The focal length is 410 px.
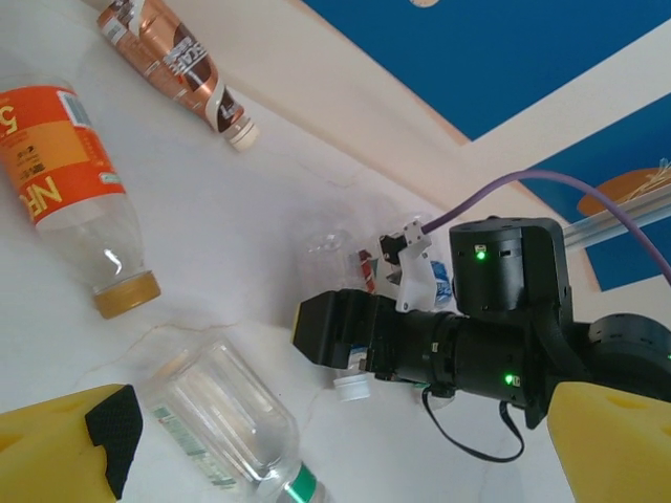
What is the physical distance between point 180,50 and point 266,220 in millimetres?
173

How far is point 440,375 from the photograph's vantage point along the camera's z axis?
0.30 m

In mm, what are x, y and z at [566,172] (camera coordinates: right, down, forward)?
(377, -129, 669)

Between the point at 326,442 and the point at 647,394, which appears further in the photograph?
the point at 326,442

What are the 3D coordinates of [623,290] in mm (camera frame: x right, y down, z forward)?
(534, 74, 758)

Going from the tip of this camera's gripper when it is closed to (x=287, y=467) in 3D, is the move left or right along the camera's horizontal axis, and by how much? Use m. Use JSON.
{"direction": "left", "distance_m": 0.036}

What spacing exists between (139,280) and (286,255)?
178mm

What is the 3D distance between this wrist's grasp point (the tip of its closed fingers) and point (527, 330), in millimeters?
203

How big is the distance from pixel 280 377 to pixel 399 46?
14.48 inches

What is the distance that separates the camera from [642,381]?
219 mm

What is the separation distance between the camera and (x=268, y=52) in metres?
0.45

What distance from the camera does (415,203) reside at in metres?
0.67

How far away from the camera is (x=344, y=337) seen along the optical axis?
32.2 cm

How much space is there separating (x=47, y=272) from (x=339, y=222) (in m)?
0.32

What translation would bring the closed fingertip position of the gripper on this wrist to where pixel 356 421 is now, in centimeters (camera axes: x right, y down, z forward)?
(1.9, 13.4, 31.2)

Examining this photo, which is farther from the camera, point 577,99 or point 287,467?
point 577,99

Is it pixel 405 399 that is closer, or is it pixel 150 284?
pixel 150 284

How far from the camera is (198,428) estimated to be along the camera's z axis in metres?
0.27

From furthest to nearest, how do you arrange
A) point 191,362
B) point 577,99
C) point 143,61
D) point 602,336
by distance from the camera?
point 577,99 > point 143,61 > point 191,362 > point 602,336

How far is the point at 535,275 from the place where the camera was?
0.25 meters

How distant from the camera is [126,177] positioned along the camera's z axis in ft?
1.11

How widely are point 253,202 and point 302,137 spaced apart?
148 mm

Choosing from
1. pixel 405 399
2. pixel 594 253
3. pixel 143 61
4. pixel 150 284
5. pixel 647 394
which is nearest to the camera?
pixel 647 394

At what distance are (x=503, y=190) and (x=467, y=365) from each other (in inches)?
19.36

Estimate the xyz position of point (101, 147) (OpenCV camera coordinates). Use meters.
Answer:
(-0.158, -0.070, 0.275)

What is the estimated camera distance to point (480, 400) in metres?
0.57

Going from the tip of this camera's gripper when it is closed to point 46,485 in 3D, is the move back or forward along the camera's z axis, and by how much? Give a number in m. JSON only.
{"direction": "back", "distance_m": 0.027}
